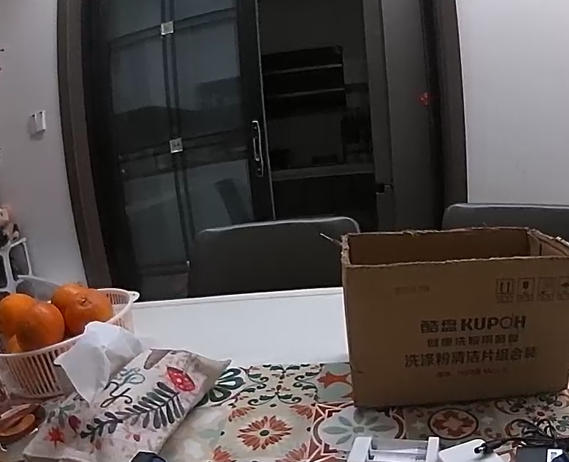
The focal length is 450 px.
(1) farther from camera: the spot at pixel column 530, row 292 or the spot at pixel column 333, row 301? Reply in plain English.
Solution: Probably the spot at pixel column 333, row 301.
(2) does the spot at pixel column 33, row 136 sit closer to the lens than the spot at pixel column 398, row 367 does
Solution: no
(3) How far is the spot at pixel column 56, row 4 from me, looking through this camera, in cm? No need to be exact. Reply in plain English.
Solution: Around 162cm.
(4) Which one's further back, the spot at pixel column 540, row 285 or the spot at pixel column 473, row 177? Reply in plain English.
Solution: The spot at pixel column 473, row 177, by depth.
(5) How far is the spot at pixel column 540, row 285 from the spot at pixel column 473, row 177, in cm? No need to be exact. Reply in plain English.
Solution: Around 124cm, point to point.
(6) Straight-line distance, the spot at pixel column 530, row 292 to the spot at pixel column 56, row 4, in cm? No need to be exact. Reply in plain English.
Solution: ~206cm
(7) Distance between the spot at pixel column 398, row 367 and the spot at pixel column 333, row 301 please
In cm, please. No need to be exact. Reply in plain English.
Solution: Just about 35cm.
